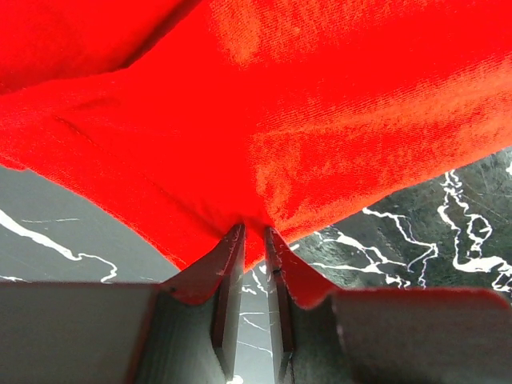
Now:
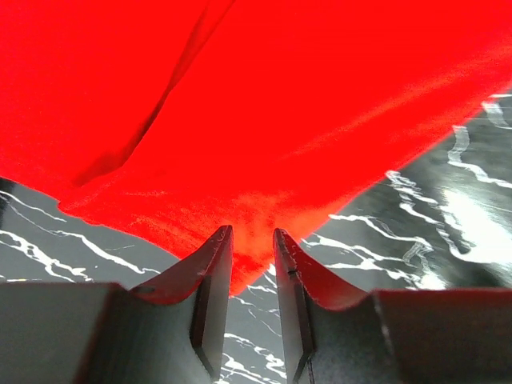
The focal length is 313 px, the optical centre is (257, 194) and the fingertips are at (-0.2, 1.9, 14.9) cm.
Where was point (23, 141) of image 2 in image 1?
out of view
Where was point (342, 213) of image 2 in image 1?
[375, 207]
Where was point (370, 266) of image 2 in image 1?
[372, 268]
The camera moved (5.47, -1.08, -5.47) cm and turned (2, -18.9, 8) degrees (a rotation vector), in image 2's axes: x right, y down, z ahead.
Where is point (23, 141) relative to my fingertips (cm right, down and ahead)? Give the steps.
In image 1: out of view, so can't triangulate
Depth by eye ≈ 15.8 cm
Right of the camera ≈ -12.0 cm
Down from the camera ≈ -2.8 cm
Offset = (right, down, depth) − fingertips = (-12.0, -2.8, 15.8) − (-0.2, 1.9, 14.9) = (-11.8, -4.7, 0.9) cm
Between the fingers? no
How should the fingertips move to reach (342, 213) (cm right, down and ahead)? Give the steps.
In image 1: (375, 207)
Lens distortion: small
Without the rotation = (375, 207) rotated by (-2, 18.9, -8) degrees = (517, 194)
Disparity in x = 517 − 342 = 175 px
Pixels from centre = 517 − 257 = 260 px
Depth = (focal length × move right − pixels from centre × move ahead) / disparity = (313 × 5.47 − 260 × (-5.47)) / 175 = (1712.11 − (-1422.2)) / 175 = 3134.31 / 175 = 17.9 cm
Right of the camera = (x − centre x) × depth / focal length = (342 − 257) × 17.9 / 313 = 4.9 cm
Down from the camera = (y − centre y) × depth / focal length = (213 − 194) × 17.9 / 313 = 1.1 cm
Offset = (right, down, depth) − fingertips = (4.9, 1.1, 17.9) − (-0.2, 1.9, 14.9) = (5.1, -0.8, 3.0) cm
Between the fingers? no
